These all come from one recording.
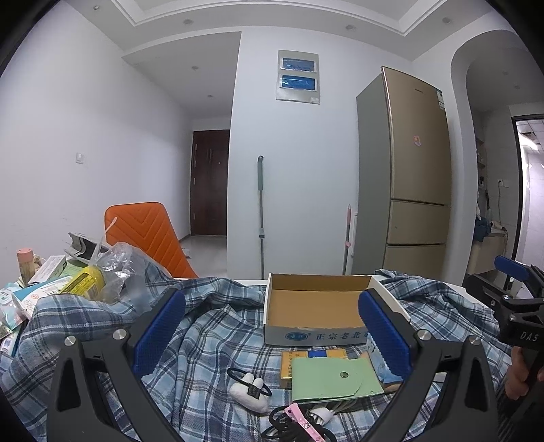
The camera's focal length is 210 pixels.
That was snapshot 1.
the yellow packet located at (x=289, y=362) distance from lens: 8.6 in.
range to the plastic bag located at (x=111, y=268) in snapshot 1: 8.6 in.
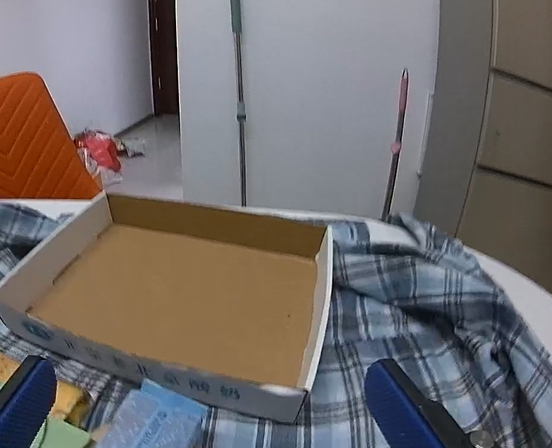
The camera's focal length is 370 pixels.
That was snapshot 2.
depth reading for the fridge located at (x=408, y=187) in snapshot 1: 37.6 in.
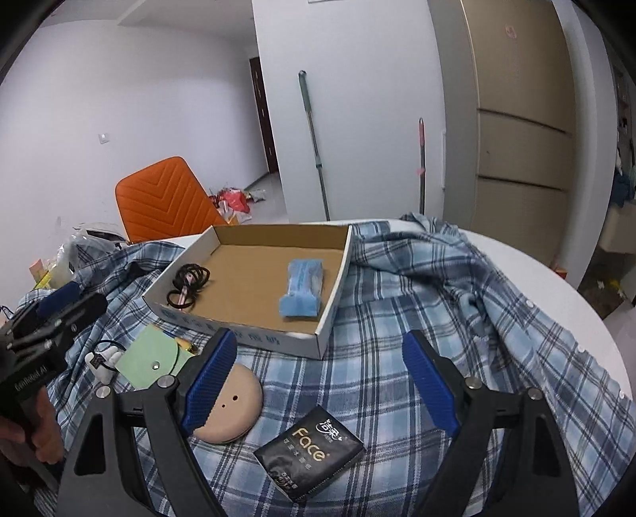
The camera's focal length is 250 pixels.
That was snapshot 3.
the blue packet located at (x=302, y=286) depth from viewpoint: 10.0 in.
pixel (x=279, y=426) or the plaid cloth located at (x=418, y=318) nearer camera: Pixel (x=279, y=426).
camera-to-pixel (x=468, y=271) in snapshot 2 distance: 11.8 in.
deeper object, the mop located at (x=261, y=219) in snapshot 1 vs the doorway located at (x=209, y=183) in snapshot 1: The doorway.
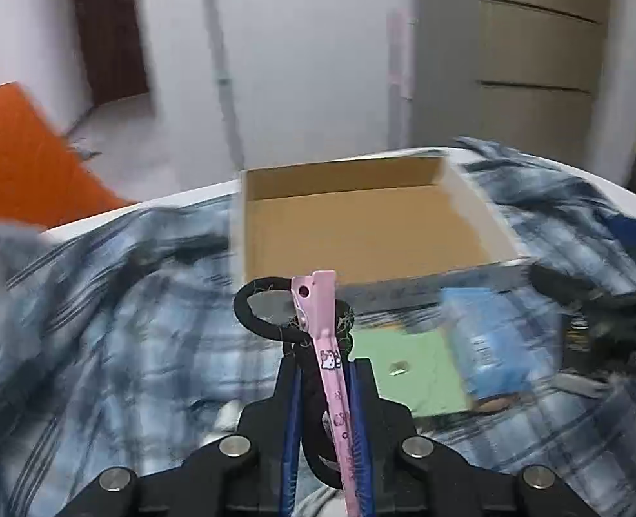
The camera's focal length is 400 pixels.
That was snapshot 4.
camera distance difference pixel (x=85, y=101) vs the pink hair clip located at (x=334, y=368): 123.2 in.
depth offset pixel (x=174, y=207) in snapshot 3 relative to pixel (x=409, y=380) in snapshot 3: 26.5 in.
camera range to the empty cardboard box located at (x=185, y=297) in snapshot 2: 11.6 in.
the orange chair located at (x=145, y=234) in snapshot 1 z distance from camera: 30.9 in.
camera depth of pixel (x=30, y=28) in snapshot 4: 81.2 in.
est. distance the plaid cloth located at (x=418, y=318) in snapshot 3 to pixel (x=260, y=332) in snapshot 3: 6.3 in.
